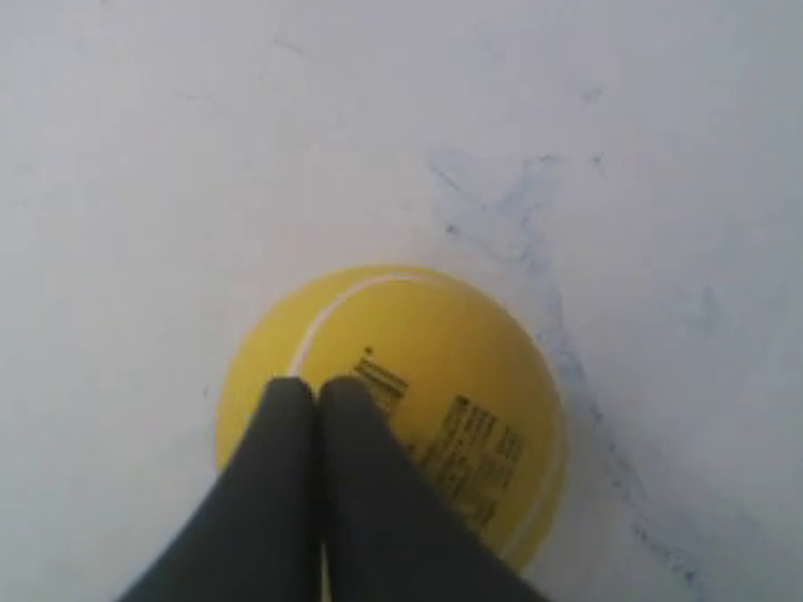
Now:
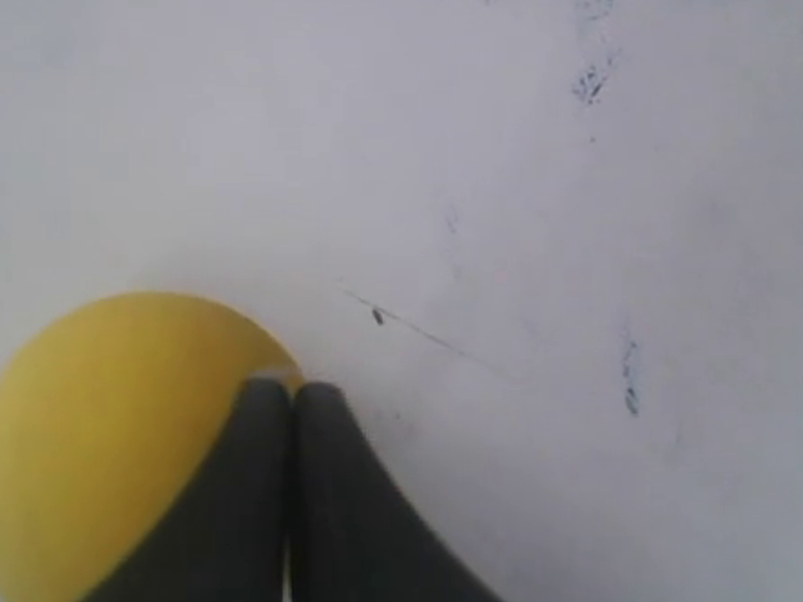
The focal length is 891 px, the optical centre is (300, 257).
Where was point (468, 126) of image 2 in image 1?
out of view
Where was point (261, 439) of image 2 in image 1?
on the gripper
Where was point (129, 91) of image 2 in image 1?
out of view
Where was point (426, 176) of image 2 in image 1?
out of view
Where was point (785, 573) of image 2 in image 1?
out of view
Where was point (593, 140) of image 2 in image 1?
out of view
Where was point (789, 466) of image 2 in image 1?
out of view
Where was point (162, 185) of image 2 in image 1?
out of view
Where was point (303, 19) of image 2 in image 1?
out of view
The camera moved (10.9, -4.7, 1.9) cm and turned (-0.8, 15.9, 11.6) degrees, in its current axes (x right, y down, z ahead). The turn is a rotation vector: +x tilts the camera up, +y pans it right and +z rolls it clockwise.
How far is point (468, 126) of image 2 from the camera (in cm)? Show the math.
Same point in image 1: out of view, so can't triangulate
Estimated depth ≈ 19.3 cm
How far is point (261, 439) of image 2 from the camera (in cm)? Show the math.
Same point in image 1: it moves with the camera, so can't triangulate
Estimated depth ≈ 10.7 cm
